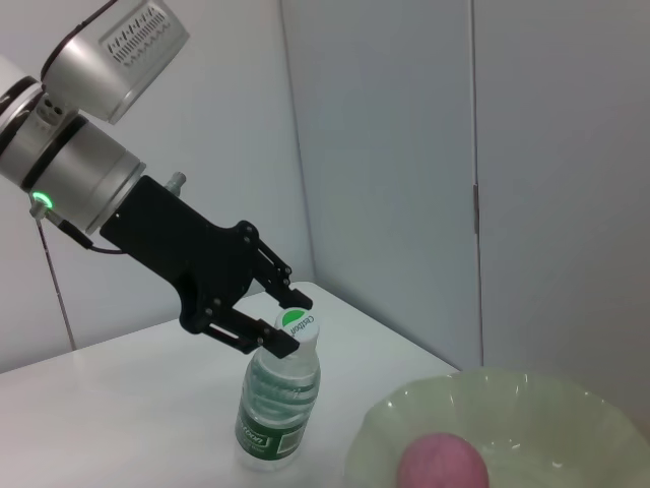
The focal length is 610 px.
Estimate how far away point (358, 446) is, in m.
0.476
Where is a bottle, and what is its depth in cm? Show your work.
Position in the image: (276, 402)
Endpoints: (243, 378), (316, 398)
Apparent span = √((316 − 243)² + (398 − 378)²) = 76 px
Actual span ≈ 5.9 cm
Distance from the camera = focal length × actual span / apparent span = 610 × 5.9 / 76 = 47.4 cm
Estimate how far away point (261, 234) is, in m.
0.896
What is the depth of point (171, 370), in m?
0.717
